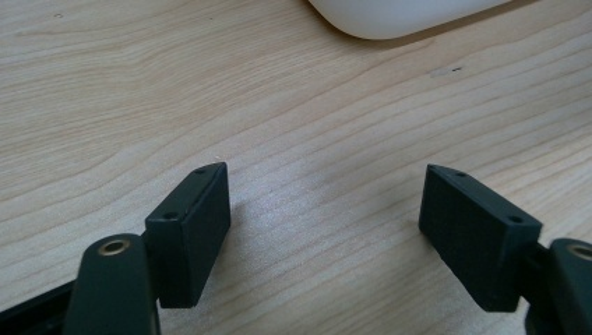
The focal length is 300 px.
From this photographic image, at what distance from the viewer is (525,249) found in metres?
0.062

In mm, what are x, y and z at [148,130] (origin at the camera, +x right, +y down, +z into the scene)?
(-62, -16, 126)

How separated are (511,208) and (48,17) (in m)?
0.222

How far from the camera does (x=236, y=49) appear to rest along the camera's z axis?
0.149m

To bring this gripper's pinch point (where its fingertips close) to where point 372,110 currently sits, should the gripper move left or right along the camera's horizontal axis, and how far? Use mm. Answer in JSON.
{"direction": "right", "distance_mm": 23}

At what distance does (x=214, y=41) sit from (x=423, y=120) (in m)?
0.108

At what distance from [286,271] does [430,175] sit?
54 millimetres

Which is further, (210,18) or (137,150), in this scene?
(210,18)

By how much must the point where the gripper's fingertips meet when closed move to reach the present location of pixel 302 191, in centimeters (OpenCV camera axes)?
(-0.7, 0.2, 0.0)

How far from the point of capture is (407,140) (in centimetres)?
12.5

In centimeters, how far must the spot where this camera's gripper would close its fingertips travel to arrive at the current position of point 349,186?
1.1

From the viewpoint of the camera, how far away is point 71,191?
4.42 inches

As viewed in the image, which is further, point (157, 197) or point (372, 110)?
point (372, 110)

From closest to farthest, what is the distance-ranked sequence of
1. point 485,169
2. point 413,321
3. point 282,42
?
point 413,321 → point 485,169 → point 282,42

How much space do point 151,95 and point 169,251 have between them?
0.310 feet

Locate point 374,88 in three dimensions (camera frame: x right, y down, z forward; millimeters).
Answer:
(36, -36, 138)

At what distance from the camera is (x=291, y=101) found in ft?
0.440

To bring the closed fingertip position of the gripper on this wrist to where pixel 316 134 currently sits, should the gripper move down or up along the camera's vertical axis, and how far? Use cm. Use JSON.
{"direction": "up", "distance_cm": 2.1}

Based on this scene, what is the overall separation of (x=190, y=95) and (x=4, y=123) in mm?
77

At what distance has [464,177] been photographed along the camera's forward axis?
0.263 feet

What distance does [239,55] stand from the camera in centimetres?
14.8

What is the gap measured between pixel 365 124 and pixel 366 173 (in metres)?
0.023

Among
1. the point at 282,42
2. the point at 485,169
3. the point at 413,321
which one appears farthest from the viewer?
the point at 282,42

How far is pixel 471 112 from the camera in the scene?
0.132 meters

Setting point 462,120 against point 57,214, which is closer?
point 57,214

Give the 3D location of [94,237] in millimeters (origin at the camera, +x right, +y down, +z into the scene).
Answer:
(-70, 24, 104)

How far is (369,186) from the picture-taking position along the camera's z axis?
11.5cm
